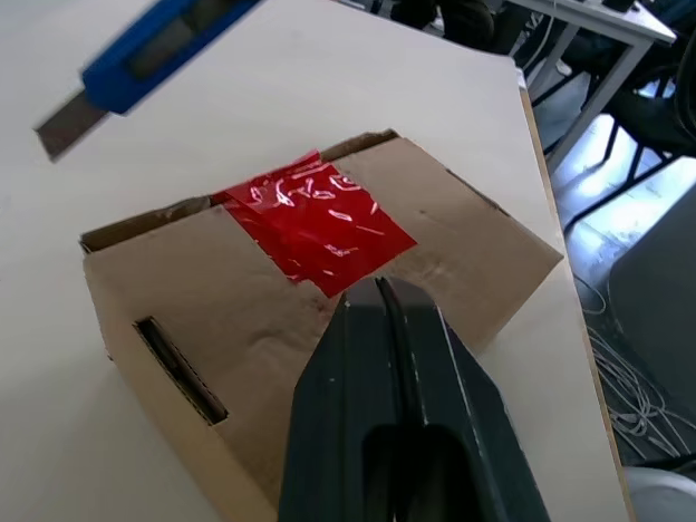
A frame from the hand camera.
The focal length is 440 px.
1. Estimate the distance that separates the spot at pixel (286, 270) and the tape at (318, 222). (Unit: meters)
Roughly 0.02 meters
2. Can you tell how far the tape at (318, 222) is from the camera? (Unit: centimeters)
Roughly 14 centimeters
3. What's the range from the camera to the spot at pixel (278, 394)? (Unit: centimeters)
Roughly 10 centimeters
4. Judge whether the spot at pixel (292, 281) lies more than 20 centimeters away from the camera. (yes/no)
No
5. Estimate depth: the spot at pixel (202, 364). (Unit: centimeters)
Roughly 10 centimeters
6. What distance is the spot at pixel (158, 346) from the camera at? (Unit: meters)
Roughly 0.10 meters
